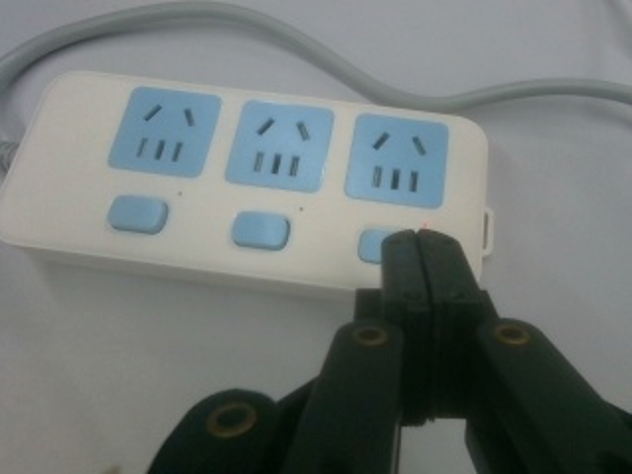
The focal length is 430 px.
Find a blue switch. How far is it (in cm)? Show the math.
Location: (137, 212)
Edges: (110, 210), (167, 217)
Apparent span = sqrt((167 - 110)^2 + (217 - 210)^2) = 57 px
Physical span: about 1.9 cm
Depth = focal length * physical span / apparent span = 430 * 1.9 / 57 = 14.3 cm
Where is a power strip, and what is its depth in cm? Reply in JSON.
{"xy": [202, 182], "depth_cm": 14.9}
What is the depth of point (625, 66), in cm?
20.8
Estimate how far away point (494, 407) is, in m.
0.065
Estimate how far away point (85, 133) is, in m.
0.153
